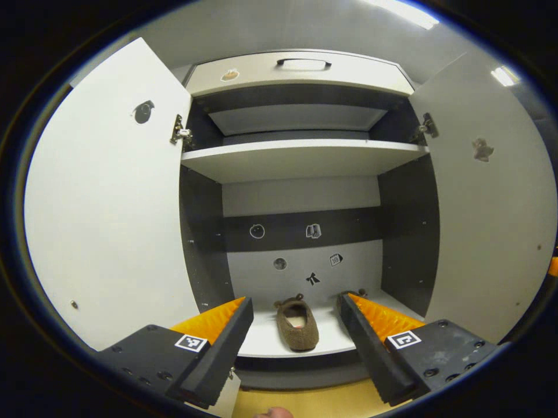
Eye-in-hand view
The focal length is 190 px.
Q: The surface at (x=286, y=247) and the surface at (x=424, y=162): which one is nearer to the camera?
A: The surface at (x=424, y=162)
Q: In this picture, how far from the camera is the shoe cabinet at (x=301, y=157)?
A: Approximately 349mm
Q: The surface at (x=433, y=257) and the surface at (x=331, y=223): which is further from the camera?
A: The surface at (x=331, y=223)
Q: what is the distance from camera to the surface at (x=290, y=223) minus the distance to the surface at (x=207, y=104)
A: Approximately 227mm
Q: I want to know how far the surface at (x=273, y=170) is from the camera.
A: Approximately 449mm
